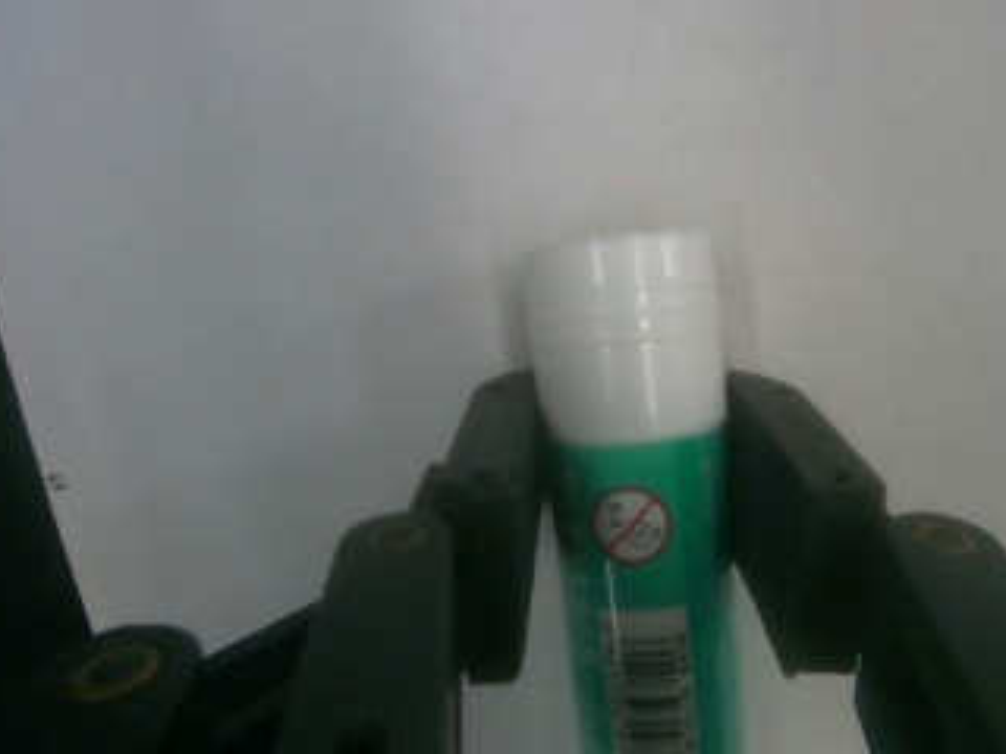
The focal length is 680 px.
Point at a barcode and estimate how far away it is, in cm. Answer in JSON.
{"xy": [642, 636], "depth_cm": 8.9}
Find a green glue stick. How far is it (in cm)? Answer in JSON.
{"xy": [620, 290], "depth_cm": 8.4}
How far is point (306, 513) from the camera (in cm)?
11.2
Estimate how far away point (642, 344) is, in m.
0.08
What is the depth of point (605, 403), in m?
0.09
